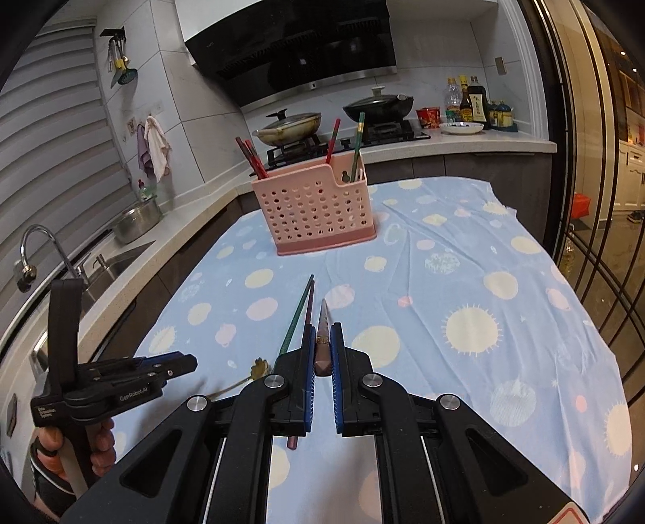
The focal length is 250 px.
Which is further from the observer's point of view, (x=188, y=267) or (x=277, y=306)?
(x=188, y=267)

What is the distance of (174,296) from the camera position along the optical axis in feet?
1.481

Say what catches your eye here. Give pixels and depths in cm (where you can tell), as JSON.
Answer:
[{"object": "pink perforated utensil caddy", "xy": [319, 206], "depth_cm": 39.6}, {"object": "gold flower-ended spoon", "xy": [258, 369]}, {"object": "purple chopstick", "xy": [308, 302], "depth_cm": 33.6}, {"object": "black wok", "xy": [379, 105], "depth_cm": 81.3}, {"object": "green chopstick", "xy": [295, 318], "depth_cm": 31.8}, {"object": "lidded pan", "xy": [288, 127], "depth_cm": 93.5}]

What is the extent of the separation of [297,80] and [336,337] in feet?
4.561

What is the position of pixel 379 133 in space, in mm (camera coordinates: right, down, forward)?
(241, -600, 954)

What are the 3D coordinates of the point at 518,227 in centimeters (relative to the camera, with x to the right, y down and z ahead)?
(34.6, -7.8, 34.2)

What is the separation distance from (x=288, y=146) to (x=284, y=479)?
1230mm

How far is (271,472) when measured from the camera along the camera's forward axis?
16.3 cm

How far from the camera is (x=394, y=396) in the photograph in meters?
0.066

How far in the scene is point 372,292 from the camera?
0.322 metres

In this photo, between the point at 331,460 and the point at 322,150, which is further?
the point at 322,150

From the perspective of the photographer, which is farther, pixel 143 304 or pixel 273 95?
pixel 273 95

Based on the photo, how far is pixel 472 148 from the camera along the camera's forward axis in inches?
26.82

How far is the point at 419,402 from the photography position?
0.223 feet

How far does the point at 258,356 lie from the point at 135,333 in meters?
0.415

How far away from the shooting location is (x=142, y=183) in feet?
3.034

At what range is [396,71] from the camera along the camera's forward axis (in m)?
0.948

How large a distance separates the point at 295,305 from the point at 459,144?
30.60 inches
